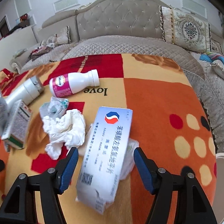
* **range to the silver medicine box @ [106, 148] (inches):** 4
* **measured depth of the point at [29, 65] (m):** 0.92
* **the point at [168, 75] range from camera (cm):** 26
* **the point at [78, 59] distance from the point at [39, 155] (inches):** 14
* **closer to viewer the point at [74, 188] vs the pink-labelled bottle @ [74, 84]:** point at [74, 188]
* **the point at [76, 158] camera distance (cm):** 10
